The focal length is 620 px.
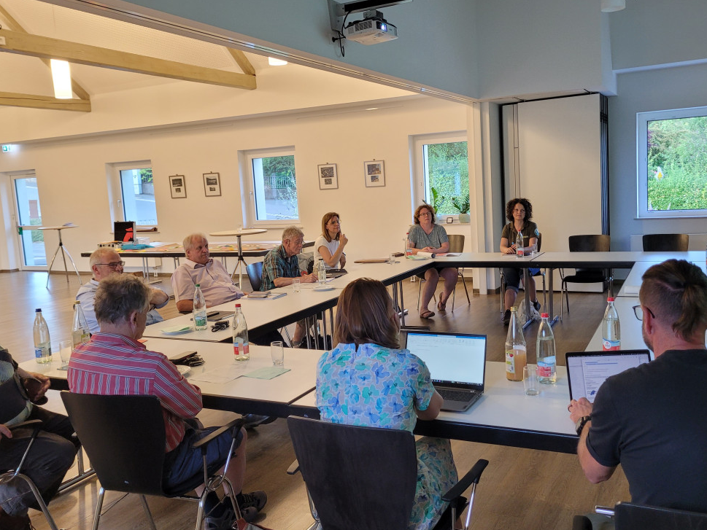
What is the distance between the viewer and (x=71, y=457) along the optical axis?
267 cm

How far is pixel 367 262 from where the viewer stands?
20.4 feet

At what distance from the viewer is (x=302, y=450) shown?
5.91 feet

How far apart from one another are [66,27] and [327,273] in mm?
5558

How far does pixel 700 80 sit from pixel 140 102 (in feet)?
27.4

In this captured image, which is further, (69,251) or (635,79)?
(69,251)

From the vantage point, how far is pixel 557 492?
112 inches

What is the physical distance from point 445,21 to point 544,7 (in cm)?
127

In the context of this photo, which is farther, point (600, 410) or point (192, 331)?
point (192, 331)

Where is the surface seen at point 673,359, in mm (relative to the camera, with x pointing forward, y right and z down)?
(1305, 681, 200)

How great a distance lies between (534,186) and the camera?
760 cm

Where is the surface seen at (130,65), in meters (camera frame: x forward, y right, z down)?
(7.68, -2.72, -2.43)

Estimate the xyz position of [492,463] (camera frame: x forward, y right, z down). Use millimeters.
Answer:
(3204, 718, 1027)

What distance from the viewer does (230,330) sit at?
3.50 m

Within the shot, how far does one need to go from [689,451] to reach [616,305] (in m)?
2.43

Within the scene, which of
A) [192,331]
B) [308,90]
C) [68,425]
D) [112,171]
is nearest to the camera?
[68,425]

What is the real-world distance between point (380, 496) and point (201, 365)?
4.59ft

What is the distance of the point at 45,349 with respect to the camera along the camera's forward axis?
3148 millimetres

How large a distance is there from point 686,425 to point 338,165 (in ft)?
28.0

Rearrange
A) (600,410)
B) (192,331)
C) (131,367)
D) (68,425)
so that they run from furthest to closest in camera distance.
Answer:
1. (192,331)
2. (68,425)
3. (131,367)
4. (600,410)

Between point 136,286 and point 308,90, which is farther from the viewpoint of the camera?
point 308,90

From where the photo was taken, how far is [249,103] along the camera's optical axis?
9589 mm

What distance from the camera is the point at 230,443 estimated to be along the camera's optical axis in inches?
95.1
